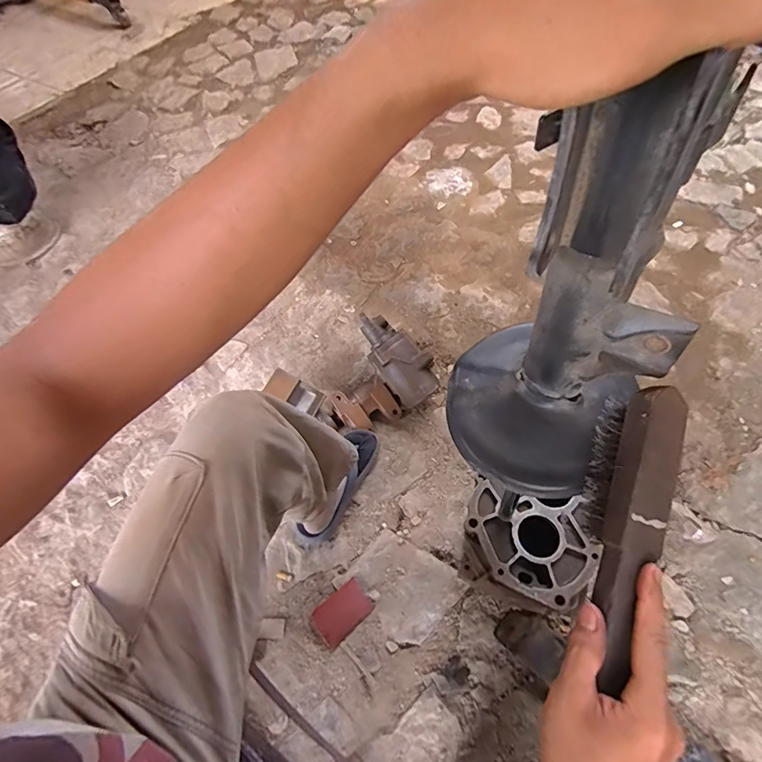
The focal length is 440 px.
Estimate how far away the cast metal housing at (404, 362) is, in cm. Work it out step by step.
Opposite edges: (361, 313), (425, 401)
Real span parallel to the image plane: about 25.2 cm
Apparent span = sqrt((425 - 361)^2 + (401 - 313)^2) = 109 px
Depth = focal length * real span / apparent span = 440 * 25.2 / 109 = 101.7 cm
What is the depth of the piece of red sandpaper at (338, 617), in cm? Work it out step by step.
Opposite edges: (317, 635), (365, 592)
Real span parallel to the image plane: about 12.0 cm
Apparent span = sqrt((365 - 317)^2 + (635 - 592)^2) = 64 px
Depth = focal length * real span / apparent span = 440 * 12.0 / 64 = 82.5 cm
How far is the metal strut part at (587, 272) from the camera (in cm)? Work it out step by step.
Opposite edges: (691, 56), (534, 498)
Real span parallel to the image plane: about 30.0 cm
Apparent span = sqrt((691 - 534)^2 + (498 - 56)^2) = 469 px
Depth = focal length * real span / apparent span = 440 * 30.0 / 469 = 28.1 cm
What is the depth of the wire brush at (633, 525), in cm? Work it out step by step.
Opposite edges: (664, 386), (599, 692)
Real span parallel to the image plane: about 22.0 cm
Apparent span = sqrt((664 - 599)^2 + (692 - 386)^2) = 313 px
Depth = focal length * real span / apparent span = 440 * 22.0 / 313 = 30.9 cm
